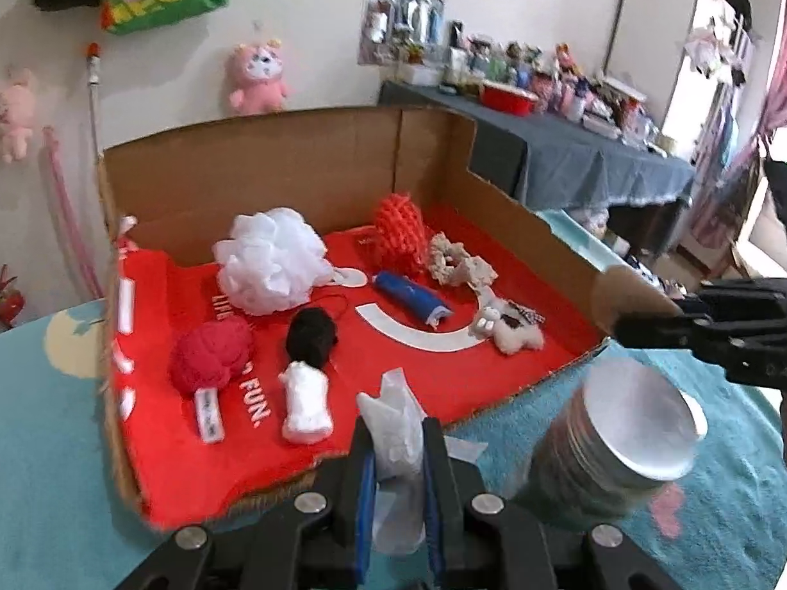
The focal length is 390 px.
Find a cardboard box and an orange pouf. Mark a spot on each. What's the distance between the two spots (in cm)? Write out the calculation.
Cardboard box: pixel (330, 164), depth ≈ 35.7 cm
Orange pouf: pixel (401, 236), depth ≈ 35.1 cm
Offset across the image ≈ 10.3 cm
Depth offset = 35.7 - 35.1 = 0.6 cm
Total distance = sqrt(offset across the image^2 + depth offset^2) = sqrt(10.3^2 + 0.6^2) = 10.3 cm
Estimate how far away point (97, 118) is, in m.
0.706
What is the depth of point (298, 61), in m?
0.973
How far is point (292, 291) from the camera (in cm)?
28.8
